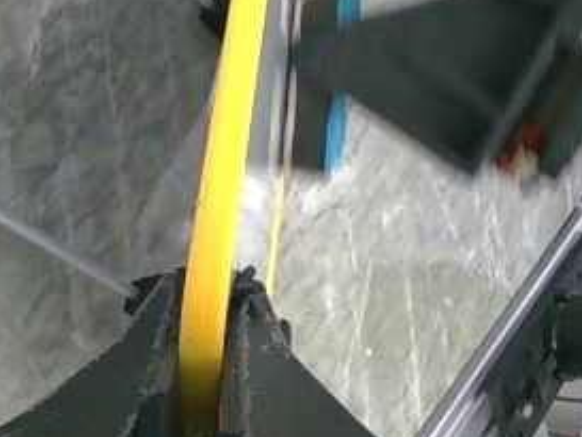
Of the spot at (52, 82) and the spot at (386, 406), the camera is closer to the spot at (52, 82).
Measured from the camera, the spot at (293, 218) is 17.1 inches away.
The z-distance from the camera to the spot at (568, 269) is 25.9 inches.
